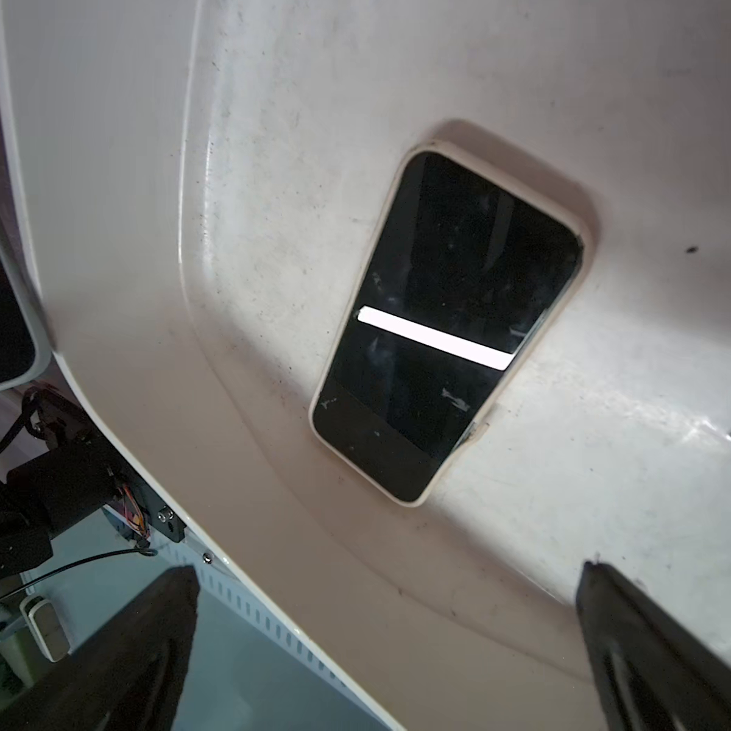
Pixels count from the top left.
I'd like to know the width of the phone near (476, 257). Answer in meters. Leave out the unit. 0.075
